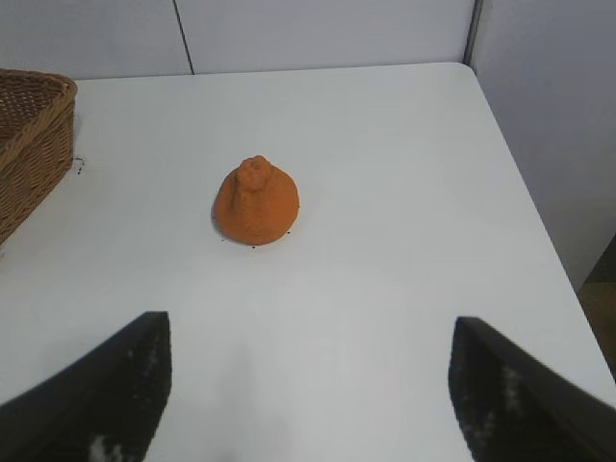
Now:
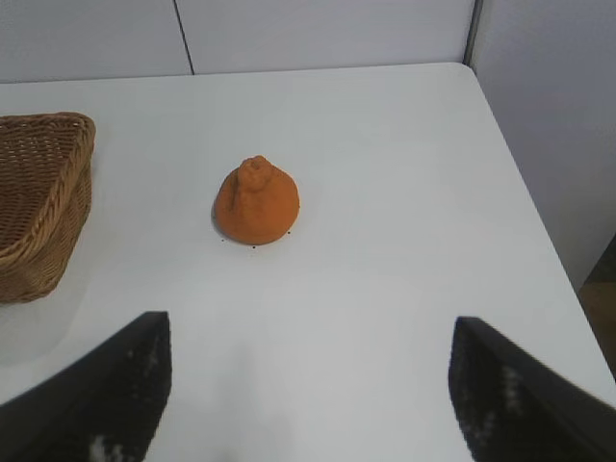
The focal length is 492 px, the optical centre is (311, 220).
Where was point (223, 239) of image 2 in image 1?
[223, 239]
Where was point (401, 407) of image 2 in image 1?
[401, 408]
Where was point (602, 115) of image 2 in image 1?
[602, 116]
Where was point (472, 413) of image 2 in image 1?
on the gripper
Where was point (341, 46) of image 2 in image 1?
[341, 46]
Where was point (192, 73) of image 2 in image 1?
[192, 73]
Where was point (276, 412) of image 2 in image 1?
[275, 412]
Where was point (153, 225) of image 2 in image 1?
[152, 225]
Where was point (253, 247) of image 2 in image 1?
[253, 247]
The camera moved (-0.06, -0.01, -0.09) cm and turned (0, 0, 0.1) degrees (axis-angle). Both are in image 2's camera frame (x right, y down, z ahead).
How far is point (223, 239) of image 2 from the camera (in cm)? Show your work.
In image 1: (223, 239)
Lens distortion: small
Corrected for the turn = (223, 239) rotated by (0, 0, -0.1) degrees = (223, 239)
Disparity in x = 223 - 223 = 0 px, too small to triangulate
Depth: about 48.1 cm
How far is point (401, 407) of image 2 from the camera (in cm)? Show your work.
In image 1: (401, 408)
Lens distortion: small
Corrected for the turn = (401, 408) rotated by (0, 0, -0.1) degrees = (401, 408)
Disparity in y = 408 - 407 = 1 px, too small to triangulate
Depth: about 35.9 cm
